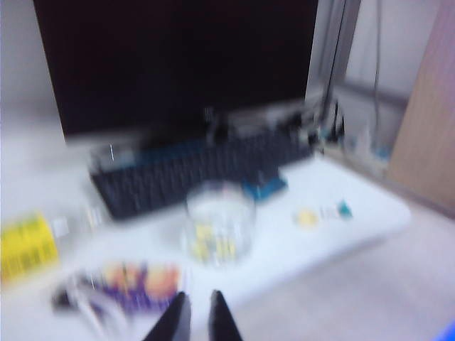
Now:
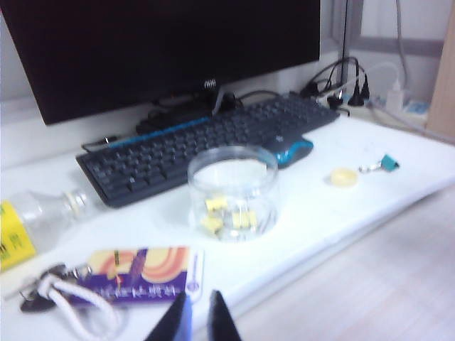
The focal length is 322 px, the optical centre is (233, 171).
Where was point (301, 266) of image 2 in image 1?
[264, 289]
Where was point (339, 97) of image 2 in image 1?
[317, 137]
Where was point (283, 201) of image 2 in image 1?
[257, 234]
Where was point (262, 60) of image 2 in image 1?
[255, 101]
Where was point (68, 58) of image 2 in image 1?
[93, 93]
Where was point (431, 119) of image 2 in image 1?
[390, 169]
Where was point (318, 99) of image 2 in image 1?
[299, 136]
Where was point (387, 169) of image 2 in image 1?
[341, 214]
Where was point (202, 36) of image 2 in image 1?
[206, 80]
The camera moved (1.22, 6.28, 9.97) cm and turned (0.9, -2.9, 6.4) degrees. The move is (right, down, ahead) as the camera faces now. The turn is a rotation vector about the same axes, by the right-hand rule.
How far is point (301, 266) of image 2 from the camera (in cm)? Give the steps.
In image 1: (264, 289)
Lens distortion: small
Corrected for the turn = (264, 289) rotated by (-0.9, 2.9, -6.4) degrees = (294, 290)
Disparity in y = 290 - 266 = 24 px
Pixels from centre = 290 - 171 = 119 px
Depth = (focal length * move down - pixels from centre * move ahead) / disparity = (322 * 6.28 - 119 * 9.97) / 24 = (2022.16 - 1186.43) / 24 = 835.73 / 24 = 34.8 cm
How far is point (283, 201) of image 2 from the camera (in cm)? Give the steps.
In image 1: (257, 234)
Lens distortion: small
Corrected for the turn = (257, 234) rotated by (-0.9, 2.9, -6.4) degrees = (281, 236)
Disparity in y = 236 - 201 = 35 px
Pixels from centre = 236 - 171 = 65 px
Depth = (focal length * move down - pixels from centre * move ahead) / disparity = (322 * 6.28 - 65 * 9.97) / 35 = (2022.16 - 648.05) / 35 = 1374.11 / 35 = 39.3 cm
